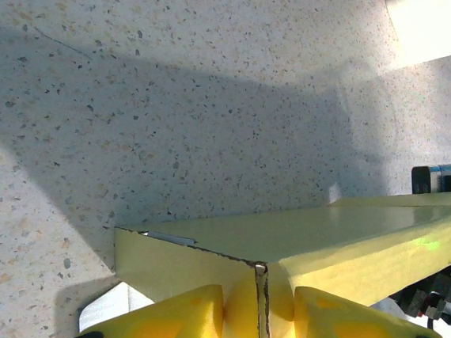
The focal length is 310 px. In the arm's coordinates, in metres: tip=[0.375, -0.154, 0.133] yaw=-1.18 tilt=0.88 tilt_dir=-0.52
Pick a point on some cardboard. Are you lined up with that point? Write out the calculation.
Cardboard: at (358, 249)
Spot straight below the gripper: (257, 302)
Error right in the picture ≈ 0.041 m
Error up in the picture ≈ 0.013 m
Picture right, in the arm's axes = (cos(yaw), sin(yaw)) = (cos(-1.18), sin(-1.18)) = (0.381, -0.925)
Picture up, in the arm's axes = (-sin(yaw), cos(yaw)) = (0.925, 0.381)
Move = error right × picture right + error up × picture up = 0.041 × (0.381, -0.925) + 0.013 × (0.925, 0.381) = (0.028, -0.033) m
Goal = tip + move = (0.375, -0.154) + (0.028, -0.033) = (0.403, -0.187) m
Length of the move = √(0.028² + (-0.033)²) = 0.043 m
Lined up (within 0.02 m)? 0.043 ≥ 0.02, so no
